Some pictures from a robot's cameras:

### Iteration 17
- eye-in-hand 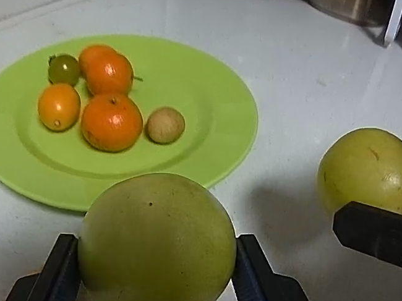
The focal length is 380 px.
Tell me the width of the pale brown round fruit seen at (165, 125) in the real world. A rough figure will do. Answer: Approximately 3 centimetres.
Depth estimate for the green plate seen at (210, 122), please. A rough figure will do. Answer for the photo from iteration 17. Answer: Approximately 29 centimetres.

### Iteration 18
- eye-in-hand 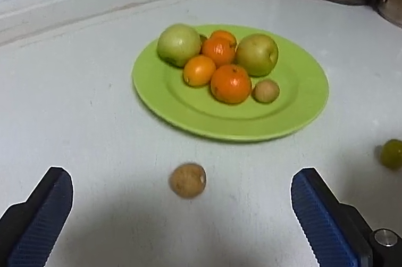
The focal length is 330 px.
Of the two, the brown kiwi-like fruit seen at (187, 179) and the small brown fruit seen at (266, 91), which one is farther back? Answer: The small brown fruit.
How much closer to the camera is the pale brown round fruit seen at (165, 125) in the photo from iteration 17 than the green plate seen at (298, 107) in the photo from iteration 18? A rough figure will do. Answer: 6 centimetres.
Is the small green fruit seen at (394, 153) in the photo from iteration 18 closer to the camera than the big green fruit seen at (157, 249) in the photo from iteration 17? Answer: No.
